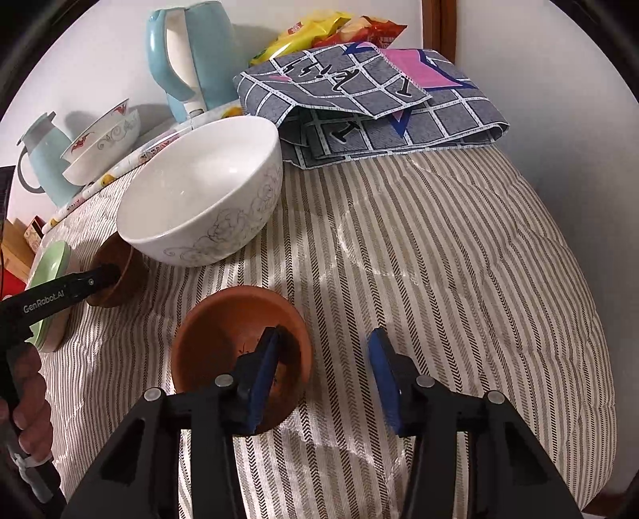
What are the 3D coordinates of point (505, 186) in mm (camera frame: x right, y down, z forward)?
(163, -77, 169)

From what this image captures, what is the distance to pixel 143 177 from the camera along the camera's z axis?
0.142 metres

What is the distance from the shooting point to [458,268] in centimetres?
13.7

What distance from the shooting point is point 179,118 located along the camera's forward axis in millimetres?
281

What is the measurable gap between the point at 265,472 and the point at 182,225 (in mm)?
131

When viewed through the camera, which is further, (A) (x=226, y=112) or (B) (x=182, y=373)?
(A) (x=226, y=112)

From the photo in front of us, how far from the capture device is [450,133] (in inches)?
7.23

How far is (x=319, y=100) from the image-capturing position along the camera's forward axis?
16.7cm

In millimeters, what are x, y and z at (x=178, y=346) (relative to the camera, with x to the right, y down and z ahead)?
(-73, 37, 102)

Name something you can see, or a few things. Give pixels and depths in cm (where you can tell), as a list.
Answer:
- light blue kettle [188, 56]
- pale blue jug [44, 160]
- green plate [48, 276]
- orange-brown saucer [236, 323]: 12.0 cm
- large white bowl [204, 196]: 17.3 cm
- striped quilted cloth [439, 280]: 13.5 cm

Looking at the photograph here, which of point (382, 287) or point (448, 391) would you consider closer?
point (448, 391)

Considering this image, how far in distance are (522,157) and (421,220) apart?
0.300 metres

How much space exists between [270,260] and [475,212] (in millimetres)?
152

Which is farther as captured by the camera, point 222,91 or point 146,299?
point 222,91

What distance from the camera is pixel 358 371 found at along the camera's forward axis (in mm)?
117

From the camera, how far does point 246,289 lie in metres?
0.114

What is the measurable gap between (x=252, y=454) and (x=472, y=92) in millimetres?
356

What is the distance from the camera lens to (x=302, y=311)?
0.446ft
